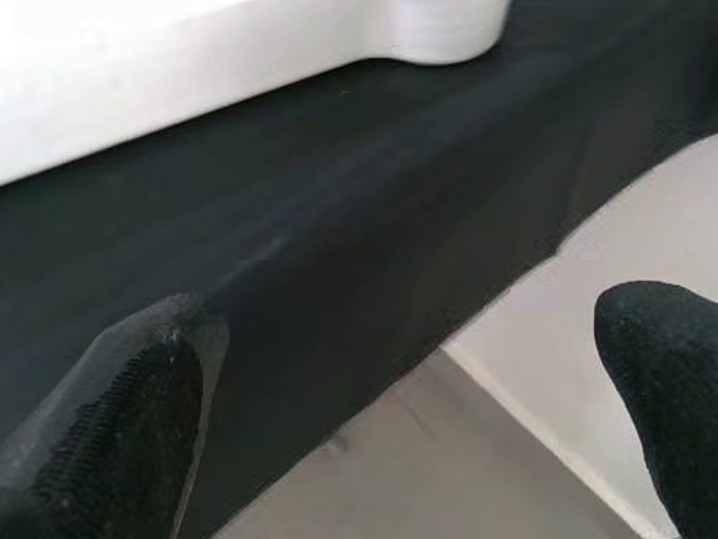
<question>Need to know the nearer one: pixel <547, 472> or pixel <27, 106>.</question>
<answer>pixel <27, 106></answer>
<question>Measure pixel <464, 6> to pixel <215, 293>, straight line. In mm, please. A rough figure will do.</question>
<answer>141 mm</answer>
<question>More than 300 mm between the camera and pixel <215, 293>? True or false?</question>
<answer>false</answer>
